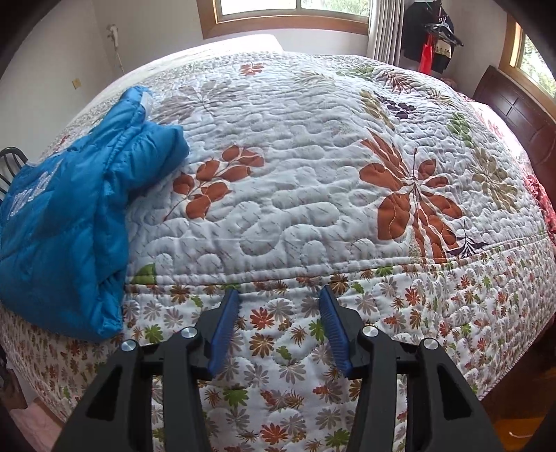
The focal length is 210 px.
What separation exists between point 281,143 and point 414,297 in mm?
165

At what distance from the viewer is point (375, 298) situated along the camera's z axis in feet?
0.381

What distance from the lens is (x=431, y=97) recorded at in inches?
10.89

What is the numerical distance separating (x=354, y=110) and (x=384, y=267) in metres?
0.197

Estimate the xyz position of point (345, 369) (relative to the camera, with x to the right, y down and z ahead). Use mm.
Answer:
(25, 49, 65)

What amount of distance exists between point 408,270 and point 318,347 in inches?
3.31

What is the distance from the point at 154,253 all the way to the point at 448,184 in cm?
32.5

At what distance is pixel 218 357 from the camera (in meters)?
0.072

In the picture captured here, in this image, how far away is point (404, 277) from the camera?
0.413 ft

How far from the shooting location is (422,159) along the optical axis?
220 mm

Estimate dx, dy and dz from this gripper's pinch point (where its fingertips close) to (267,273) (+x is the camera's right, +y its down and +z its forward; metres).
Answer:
(-0.007, -0.016, -0.005)

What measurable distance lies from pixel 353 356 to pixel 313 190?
0.114 metres

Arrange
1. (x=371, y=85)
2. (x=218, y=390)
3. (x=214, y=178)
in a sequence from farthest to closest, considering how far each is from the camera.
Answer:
(x=371, y=85) → (x=214, y=178) → (x=218, y=390)

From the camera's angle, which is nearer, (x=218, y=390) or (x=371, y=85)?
(x=218, y=390)

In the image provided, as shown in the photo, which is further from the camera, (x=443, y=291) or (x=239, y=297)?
(x=443, y=291)

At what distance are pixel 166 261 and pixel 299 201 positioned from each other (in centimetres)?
10.1

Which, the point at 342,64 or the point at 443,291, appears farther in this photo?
the point at 342,64

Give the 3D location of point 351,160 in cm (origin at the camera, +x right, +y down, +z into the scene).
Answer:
(6.2, -6.5, 16.5)

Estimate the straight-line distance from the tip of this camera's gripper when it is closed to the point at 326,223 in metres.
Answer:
0.055

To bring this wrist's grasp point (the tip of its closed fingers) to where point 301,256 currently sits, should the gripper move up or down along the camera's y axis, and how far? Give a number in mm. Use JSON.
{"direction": "up", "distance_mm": 25}

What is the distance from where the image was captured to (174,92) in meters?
0.299

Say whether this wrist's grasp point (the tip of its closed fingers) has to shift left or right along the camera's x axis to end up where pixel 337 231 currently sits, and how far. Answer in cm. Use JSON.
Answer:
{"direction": "right", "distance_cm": 3.8}

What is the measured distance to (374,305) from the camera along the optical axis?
114mm

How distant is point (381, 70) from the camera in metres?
0.340

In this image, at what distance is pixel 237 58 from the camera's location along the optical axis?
1.279 feet

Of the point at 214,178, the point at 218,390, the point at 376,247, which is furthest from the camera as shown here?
the point at 214,178

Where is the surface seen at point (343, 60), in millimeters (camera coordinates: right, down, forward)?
(183, -491, 422)
